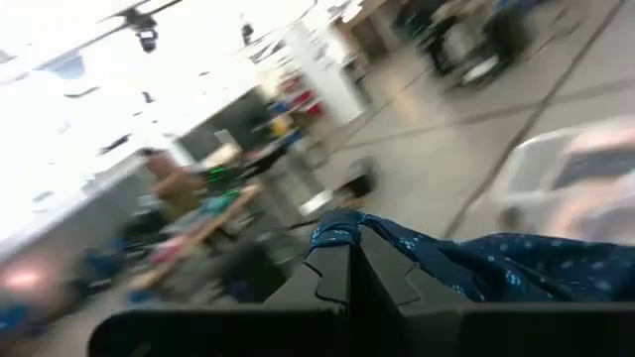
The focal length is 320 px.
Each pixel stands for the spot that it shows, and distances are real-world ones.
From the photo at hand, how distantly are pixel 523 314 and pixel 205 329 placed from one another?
0.035 m

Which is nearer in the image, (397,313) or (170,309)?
(170,309)

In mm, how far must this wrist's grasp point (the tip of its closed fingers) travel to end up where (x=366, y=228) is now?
10

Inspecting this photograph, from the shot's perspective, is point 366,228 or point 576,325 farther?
point 366,228

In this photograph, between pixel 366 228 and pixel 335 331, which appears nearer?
pixel 335 331

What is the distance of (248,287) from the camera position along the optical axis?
2.339 m

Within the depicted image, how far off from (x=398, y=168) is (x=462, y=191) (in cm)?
93.1

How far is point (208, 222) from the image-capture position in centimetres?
238.1

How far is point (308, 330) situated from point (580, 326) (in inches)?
1.20

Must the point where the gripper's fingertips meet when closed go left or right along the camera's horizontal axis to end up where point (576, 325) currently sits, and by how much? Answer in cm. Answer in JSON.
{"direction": "right", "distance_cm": 1.9}

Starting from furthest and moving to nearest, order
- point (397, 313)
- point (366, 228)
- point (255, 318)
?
point (366, 228) > point (397, 313) > point (255, 318)

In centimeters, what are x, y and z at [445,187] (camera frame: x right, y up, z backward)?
(95.2, -4.6, -242.9)

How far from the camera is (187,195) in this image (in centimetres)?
275.4

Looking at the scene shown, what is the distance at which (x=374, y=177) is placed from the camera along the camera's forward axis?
330.1 cm

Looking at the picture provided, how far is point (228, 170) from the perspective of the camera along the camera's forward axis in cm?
291.2

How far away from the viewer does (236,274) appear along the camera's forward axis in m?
2.302

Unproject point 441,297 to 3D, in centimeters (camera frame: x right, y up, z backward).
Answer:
(2.3, -2.2, -6.0)

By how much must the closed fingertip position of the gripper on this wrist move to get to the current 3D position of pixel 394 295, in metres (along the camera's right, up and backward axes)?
(0.004, -0.003, 0.047)

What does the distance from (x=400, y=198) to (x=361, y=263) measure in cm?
268.7

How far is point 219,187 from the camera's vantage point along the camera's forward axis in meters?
2.867

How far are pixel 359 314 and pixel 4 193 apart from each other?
4790 mm

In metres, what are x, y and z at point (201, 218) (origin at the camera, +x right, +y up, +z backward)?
(-0.884, -0.276, -2.396)

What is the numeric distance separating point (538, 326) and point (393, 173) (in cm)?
316.6

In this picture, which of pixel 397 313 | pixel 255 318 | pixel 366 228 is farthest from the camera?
pixel 366 228

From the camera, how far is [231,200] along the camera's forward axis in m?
2.476

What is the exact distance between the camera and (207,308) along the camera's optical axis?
0.036 meters
